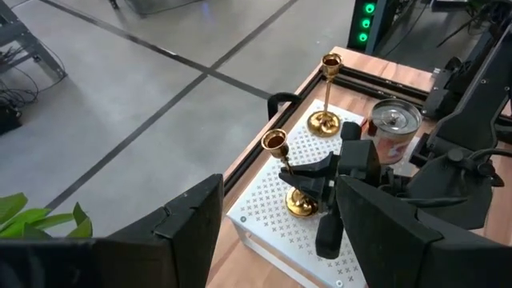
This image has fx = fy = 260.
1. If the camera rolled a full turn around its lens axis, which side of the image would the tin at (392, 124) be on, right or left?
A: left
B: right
B: right
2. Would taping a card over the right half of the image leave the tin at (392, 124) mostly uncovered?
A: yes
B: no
B: no
